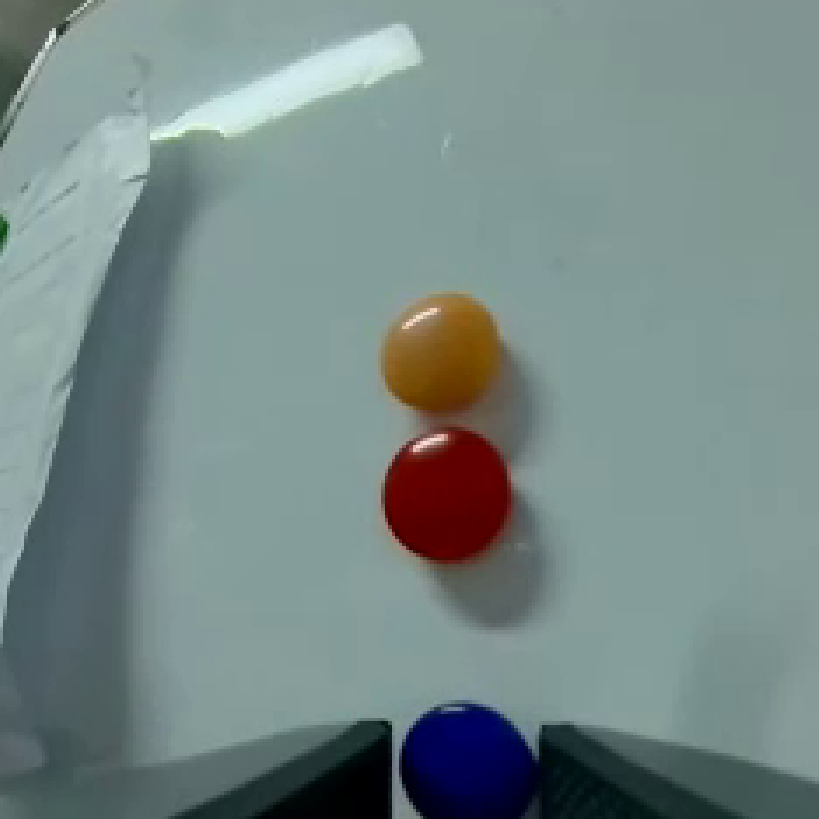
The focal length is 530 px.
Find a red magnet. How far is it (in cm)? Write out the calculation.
Pixel: (446, 495)
Endpoints: (448, 428), (448, 561)
Size in the image = 561 - 428 = 133 px
Physical size ≈ 2.9 cm
Distance from the camera = focal length * physical size / size in the image = 530 * 2.9 / 133 = 11.6 cm
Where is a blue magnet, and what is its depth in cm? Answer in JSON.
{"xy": [467, 768], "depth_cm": 10.8}
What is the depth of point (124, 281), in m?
0.186
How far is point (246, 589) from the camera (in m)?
0.137
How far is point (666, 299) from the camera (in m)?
0.112
